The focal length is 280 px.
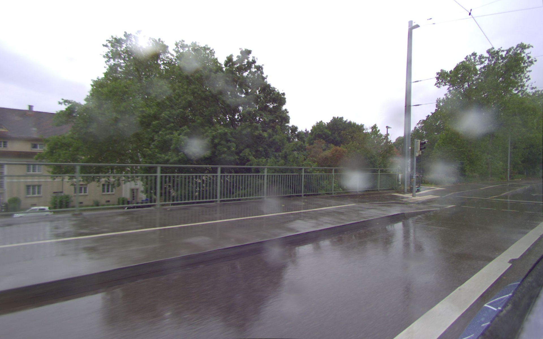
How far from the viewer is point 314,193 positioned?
43.9 feet

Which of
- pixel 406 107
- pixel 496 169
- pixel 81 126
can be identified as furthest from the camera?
pixel 496 169

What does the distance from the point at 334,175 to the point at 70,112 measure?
76.4 ft

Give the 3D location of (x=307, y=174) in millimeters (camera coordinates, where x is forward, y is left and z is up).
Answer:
(13138, -1846, -368)

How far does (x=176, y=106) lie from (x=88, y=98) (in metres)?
14.5

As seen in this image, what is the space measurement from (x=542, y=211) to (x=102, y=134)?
32.3m

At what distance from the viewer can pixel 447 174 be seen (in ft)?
86.4

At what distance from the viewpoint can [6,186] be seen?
130 feet

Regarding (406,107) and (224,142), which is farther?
(406,107)

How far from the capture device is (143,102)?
2655cm

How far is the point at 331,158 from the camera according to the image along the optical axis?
50.3 ft

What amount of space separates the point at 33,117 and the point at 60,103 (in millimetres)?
28839

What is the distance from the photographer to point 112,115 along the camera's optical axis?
2302cm

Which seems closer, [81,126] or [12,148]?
[81,126]

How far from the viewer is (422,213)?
9.95m

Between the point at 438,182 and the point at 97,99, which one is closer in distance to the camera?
the point at 438,182

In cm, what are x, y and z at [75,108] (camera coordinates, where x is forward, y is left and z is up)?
(2430, 1664, 482)

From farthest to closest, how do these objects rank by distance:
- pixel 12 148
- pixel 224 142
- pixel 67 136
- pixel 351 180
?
1. pixel 12 148
2. pixel 67 136
3. pixel 351 180
4. pixel 224 142

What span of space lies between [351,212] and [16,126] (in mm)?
52688

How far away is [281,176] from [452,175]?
21.3 meters

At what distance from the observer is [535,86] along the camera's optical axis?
32488 millimetres

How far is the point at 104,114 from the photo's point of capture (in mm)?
25000

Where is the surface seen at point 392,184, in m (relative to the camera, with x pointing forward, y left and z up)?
(17.40, -7.75, -1.11)
